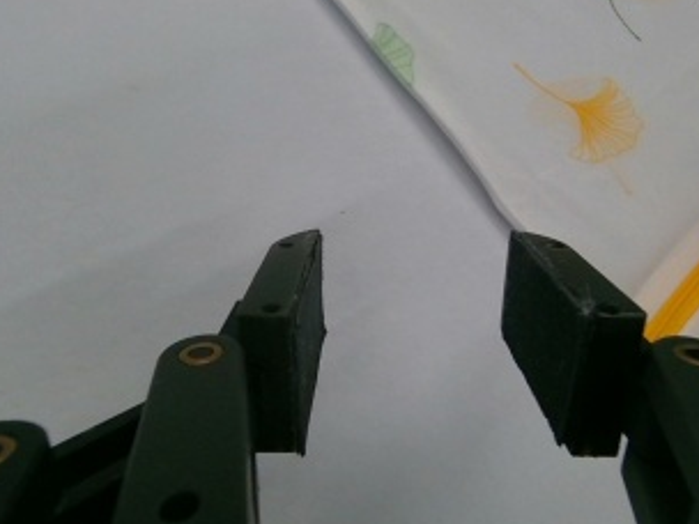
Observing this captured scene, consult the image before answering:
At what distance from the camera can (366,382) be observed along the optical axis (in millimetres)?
154

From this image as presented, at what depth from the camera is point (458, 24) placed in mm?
216

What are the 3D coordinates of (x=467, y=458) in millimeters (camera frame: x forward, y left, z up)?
(152, -37, -61)

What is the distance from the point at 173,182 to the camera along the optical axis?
0.529 feet

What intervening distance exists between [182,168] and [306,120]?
4.7 centimetres

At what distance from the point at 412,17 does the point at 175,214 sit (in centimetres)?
13.2

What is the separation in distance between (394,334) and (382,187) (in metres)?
0.053

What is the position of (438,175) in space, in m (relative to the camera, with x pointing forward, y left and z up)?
(0.186, -0.033, 0.032)

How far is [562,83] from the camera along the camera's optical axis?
0.718 ft

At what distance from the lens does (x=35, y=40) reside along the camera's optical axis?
16.7cm

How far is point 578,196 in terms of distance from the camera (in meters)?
0.198

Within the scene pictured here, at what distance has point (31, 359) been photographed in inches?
5.36

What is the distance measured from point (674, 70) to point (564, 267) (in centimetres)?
22.0

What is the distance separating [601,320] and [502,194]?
0.408 ft

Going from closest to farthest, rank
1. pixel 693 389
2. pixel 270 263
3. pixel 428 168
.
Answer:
pixel 693 389 → pixel 270 263 → pixel 428 168

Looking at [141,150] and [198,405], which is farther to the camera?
[141,150]

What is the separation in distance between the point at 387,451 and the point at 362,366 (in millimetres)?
26

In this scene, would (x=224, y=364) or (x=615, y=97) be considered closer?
(x=224, y=364)

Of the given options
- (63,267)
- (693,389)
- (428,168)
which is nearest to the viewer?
(693,389)

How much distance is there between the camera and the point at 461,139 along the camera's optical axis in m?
0.194

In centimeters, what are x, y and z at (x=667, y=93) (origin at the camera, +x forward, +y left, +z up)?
(23.4, -15.3, 8.2)

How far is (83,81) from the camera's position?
16.6 centimetres

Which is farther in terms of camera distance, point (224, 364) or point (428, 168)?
point (428, 168)
